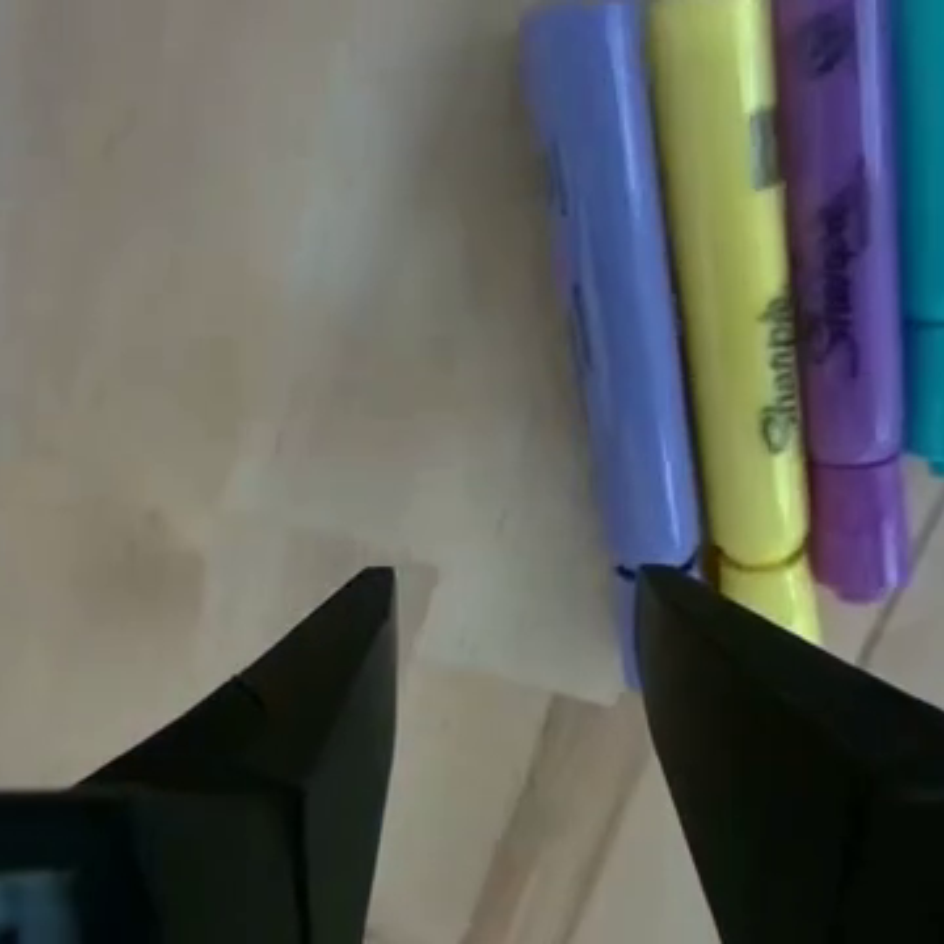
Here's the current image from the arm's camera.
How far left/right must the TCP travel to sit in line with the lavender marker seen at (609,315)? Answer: 15 mm right
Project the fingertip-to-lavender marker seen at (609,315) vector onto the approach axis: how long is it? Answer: About 41 mm
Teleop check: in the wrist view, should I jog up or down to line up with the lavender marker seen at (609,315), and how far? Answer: 30 mm up
